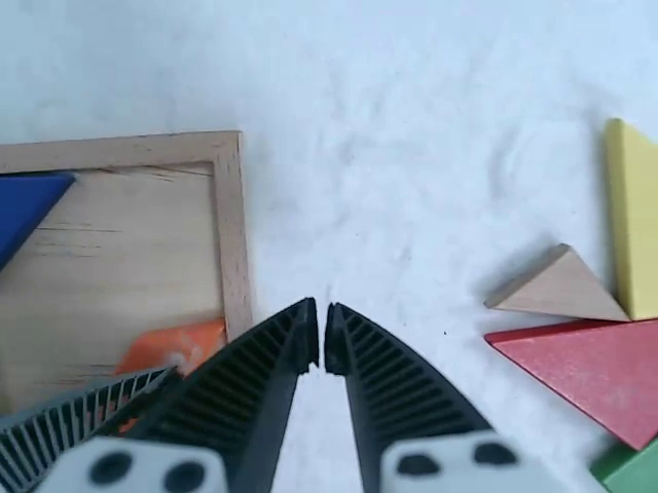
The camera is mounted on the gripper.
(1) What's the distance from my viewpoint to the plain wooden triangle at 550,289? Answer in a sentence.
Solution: Relative to the camera, the plain wooden triangle at 550,289 sits at a depth of 15.4 cm.
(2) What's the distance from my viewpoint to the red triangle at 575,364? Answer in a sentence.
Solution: Relative to the camera, the red triangle at 575,364 sits at a depth of 15.9 cm.
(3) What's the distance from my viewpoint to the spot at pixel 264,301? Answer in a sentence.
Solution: Relative to the camera, the spot at pixel 264,301 sits at a depth of 17.1 cm.
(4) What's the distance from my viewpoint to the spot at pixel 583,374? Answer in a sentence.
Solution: Relative to the camera, the spot at pixel 583,374 sits at a depth of 16.0 cm.
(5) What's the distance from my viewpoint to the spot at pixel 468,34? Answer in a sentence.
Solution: Relative to the camera, the spot at pixel 468,34 sits at a depth of 15.1 cm.
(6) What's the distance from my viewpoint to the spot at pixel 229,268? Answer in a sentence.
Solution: Relative to the camera, the spot at pixel 229,268 sits at a depth of 16.8 cm.
